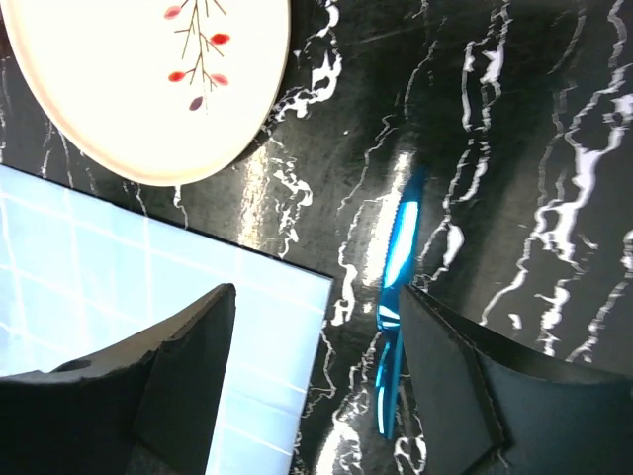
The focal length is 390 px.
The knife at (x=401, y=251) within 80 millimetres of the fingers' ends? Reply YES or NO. NO
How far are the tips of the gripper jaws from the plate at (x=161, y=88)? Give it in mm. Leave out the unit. 191
